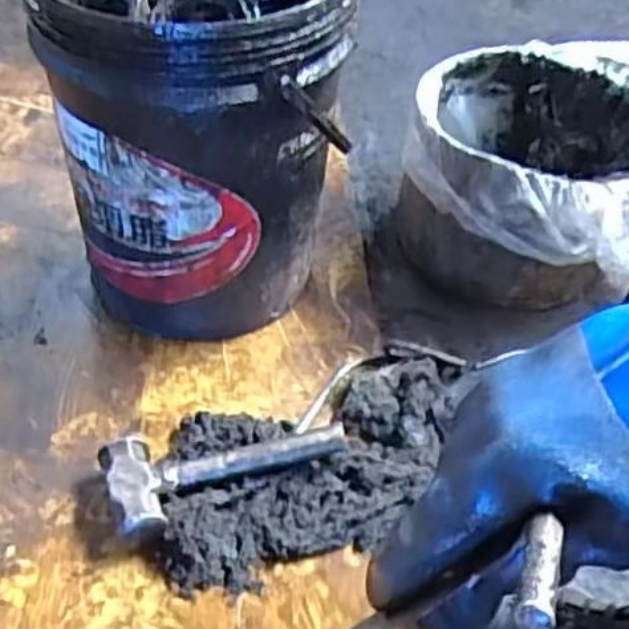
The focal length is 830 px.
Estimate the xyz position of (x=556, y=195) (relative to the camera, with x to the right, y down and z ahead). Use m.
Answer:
(0.248, -0.122, 0.859)

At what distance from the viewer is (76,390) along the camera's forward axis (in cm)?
86.1

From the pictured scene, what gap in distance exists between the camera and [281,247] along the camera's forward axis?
2.879ft

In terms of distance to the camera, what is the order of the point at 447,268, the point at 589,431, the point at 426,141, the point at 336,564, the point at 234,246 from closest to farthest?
the point at 589,431 < the point at 336,564 < the point at 234,246 < the point at 426,141 < the point at 447,268

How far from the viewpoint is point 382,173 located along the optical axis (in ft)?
3.98

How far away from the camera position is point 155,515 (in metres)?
0.72

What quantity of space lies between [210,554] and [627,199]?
552 millimetres

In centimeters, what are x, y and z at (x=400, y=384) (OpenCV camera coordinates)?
(8.8, 7.2, 85.4)

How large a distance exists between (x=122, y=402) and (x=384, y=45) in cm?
100.6

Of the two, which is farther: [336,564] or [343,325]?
[343,325]

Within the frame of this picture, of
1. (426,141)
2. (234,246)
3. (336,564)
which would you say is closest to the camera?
(336,564)

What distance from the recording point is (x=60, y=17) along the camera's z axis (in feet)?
2.21

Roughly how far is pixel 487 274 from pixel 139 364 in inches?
16.43

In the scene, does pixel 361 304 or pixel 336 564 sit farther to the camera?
pixel 361 304

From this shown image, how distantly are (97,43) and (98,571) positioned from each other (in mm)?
449

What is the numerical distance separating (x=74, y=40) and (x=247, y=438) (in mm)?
383

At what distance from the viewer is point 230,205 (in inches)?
30.92

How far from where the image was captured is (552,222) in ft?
2.85

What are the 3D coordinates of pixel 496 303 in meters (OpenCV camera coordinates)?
(0.220, -0.014, 1.008)

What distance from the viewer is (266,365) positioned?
908mm

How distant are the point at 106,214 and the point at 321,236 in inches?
13.87

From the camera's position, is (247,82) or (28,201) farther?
(28,201)

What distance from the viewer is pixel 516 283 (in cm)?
97.5
